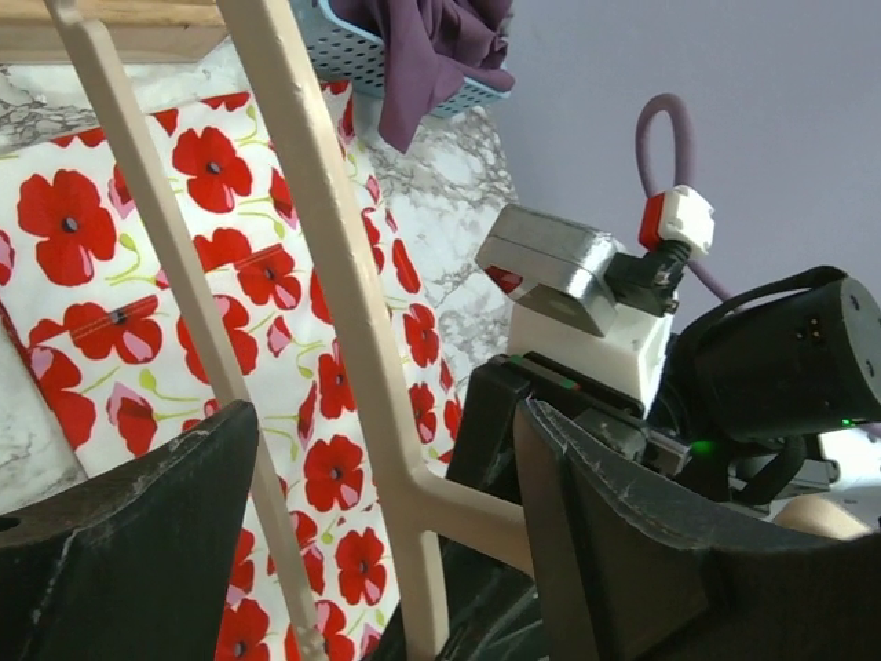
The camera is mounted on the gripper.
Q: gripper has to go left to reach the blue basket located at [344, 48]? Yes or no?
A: Yes.
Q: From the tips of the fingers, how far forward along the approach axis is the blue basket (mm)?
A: 430 mm.
